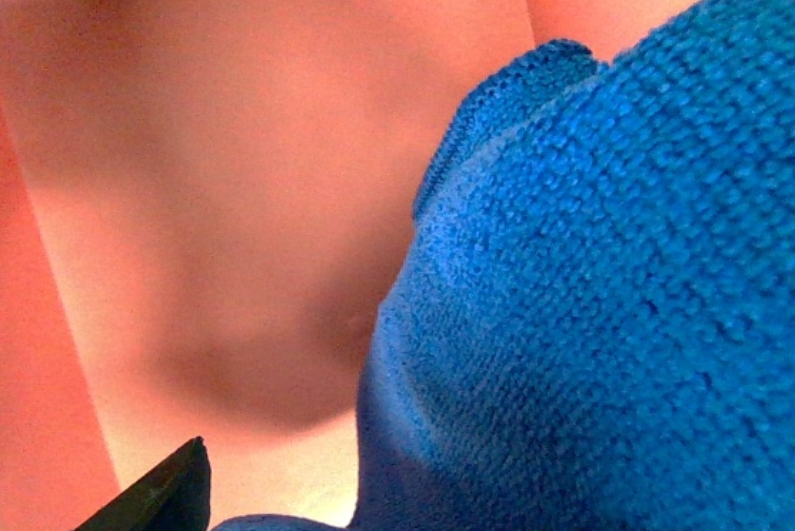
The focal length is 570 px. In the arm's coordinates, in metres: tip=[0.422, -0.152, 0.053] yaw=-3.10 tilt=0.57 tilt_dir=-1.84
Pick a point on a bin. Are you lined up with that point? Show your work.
Bin: at (216, 186)
Where the gripper would land: (433, 451)
Gap right in the picture ≈ -0.052 m
Gap up in the picture ≈ 0.077 m
Picture right, in the arm's axes = (cos(yaw), sin(yaw)) = (cos(-3.10), sin(-3.10)) = (-0.999, -0.042)
Picture up, in the arm's axes = (-sin(yaw), cos(yaw)) = (0.042, -0.999)
Move = gap right * picture right + gap up * picture up = -0.052 * (-0.999, -0.042) + 0.077 * (0.042, -0.999) = (0.055, -0.075) m
New position = tip + move = (0.422, -0.152) + (0.055, -0.075) = (0.477, -0.227) m
Distance to move = sqrt(0.055^2 + (-0.075)^2) = 0.093 m
Lined up (within 0.02 m)? 0.093 >= 0.02, so no
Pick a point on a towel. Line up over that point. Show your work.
Towel: at (618, 329)
Where the gripper would land: (433, 451)
Gap right in the picture ≈ 0.009 m
Gap up in the picture ≈ 0.022 m
Picture right, in the arm's axes = (cos(yaw), sin(yaw)) = (cos(-3.10), sin(-3.10)) = (-0.999, -0.042)
Picture up, in the arm's axes = (-sin(yaw), cos(yaw)) = (0.042, -0.999)
Move = gap right * picture right + gap up * picture up = 0.009 * (-0.999, -0.042) + 0.022 * (0.042, -0.999) = (-0.008, -0.022) m
New position = tip + move = (0.422, -0.152) + (-0.008, -0.022) = (0.414, -0.174) m
Distance to move = sqrt((-0.008)^2 + (-0.022)^2) = 0.023 m
Lined up before the move (within 0.02 m)? 0.023 >= 0.02, so no
